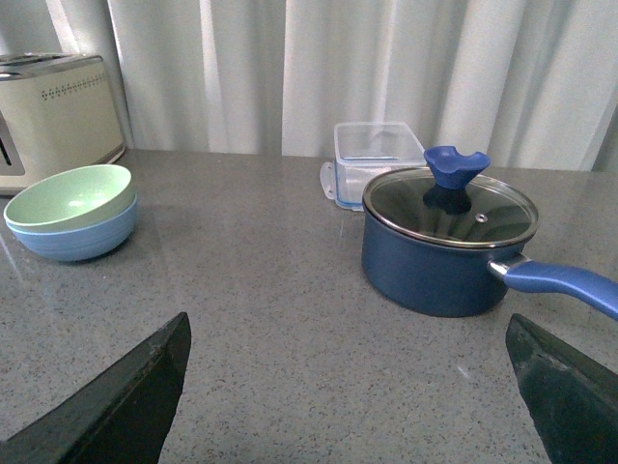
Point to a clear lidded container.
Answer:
(379,154)

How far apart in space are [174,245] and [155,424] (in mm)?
423

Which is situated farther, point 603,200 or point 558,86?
point 558,86

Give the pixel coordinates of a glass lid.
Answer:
[446,243]

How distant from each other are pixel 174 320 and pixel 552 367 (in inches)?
3.44

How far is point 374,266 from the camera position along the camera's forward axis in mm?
399

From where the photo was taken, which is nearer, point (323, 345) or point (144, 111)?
point (323, 345)

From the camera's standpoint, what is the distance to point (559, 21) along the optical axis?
0.623m

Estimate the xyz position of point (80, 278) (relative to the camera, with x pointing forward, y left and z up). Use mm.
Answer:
(423, 254, -47)

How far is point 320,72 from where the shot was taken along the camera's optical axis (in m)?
0.676

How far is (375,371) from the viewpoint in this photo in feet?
1.045

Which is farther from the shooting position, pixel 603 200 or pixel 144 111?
pixel 144 111

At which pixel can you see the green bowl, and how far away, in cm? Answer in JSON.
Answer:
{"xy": [67, 196], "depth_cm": 49.3}

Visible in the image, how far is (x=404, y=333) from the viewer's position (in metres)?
0.355

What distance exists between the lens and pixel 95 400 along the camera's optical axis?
68 mm

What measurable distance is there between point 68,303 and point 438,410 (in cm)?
36.4

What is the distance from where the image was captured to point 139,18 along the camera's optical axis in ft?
2.177

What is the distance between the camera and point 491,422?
280 mm

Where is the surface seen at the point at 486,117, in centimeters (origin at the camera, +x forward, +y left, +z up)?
(68.9, -31.8, 21.5)

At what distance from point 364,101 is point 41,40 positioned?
2.034ft
